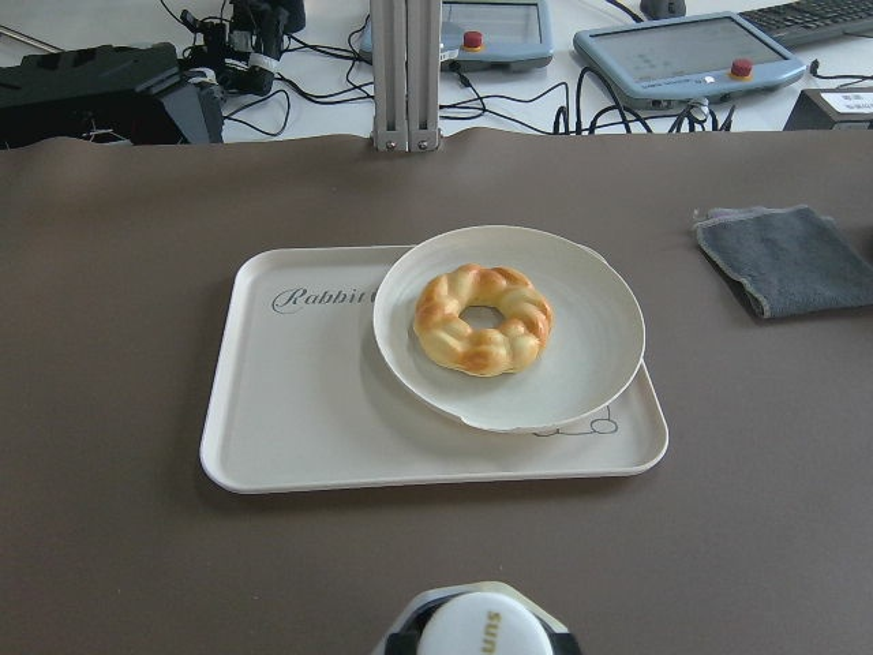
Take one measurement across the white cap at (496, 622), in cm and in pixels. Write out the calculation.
Physical size: about 3.0 cm
Edge pixels: (427, 622), (539, 622)
Apparent size = 539 - 427 = 112 px
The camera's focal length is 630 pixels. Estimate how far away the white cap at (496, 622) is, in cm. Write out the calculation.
Depth = focal length * physical size / apparent size = 630 * 3.0 / 112 = 16.9 cm
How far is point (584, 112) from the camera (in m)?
0.912
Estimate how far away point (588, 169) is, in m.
0.640
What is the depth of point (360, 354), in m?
0.476
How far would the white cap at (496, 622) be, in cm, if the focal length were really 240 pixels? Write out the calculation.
Depth = focal length * physical size / apparent size = 240 * 3.0 / 112 = 6.4 cm
